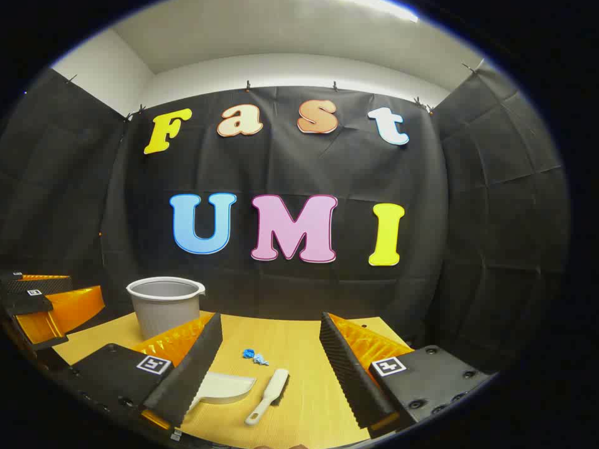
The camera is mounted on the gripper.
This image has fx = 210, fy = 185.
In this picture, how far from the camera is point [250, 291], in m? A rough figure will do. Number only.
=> 0.79
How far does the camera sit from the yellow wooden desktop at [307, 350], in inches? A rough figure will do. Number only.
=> 22
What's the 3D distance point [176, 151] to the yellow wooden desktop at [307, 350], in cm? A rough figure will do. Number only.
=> 114
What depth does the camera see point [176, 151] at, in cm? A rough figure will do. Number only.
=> 81
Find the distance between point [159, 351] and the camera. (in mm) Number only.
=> 65
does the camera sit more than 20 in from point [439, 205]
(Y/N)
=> Y
